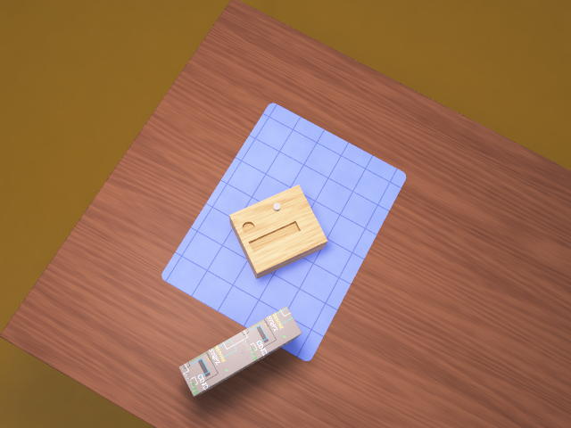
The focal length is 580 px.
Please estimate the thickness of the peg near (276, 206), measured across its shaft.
Around 1.3 centimeters
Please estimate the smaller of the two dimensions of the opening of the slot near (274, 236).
Around 2.1 centimeters
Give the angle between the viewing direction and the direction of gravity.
Around 17 deg
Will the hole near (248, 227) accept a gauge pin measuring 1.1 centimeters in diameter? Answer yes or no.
Yes
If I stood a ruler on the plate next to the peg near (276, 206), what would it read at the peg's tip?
Around 1.2 centimeters
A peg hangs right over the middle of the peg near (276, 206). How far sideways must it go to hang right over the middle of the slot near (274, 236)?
Around 5.4 centimeters
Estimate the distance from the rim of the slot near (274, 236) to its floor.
Around 1.6 centimeters
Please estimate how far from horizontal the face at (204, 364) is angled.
Around 0 deg
